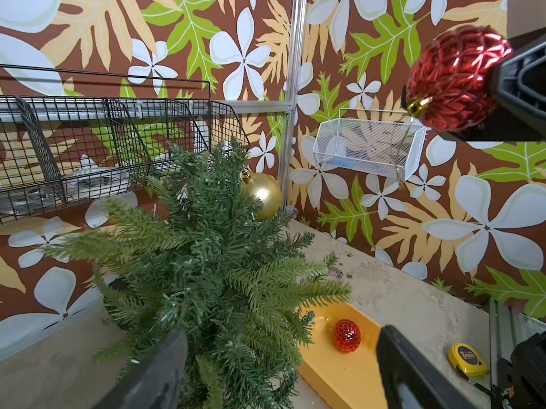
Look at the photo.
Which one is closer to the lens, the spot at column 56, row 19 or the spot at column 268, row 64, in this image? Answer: The spot at column 56, row 19.
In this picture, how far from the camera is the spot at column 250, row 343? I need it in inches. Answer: Around 10.5 in.
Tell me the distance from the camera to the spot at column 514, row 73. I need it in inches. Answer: Around 4.7 in.
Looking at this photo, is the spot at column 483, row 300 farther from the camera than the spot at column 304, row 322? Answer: Yes.
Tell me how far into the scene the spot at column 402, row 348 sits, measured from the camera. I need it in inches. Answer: Around 3.1 in.
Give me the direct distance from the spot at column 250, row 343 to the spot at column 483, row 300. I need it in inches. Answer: Around 29.2 in.
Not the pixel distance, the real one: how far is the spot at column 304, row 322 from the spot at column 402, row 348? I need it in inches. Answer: Around 8.8 in.
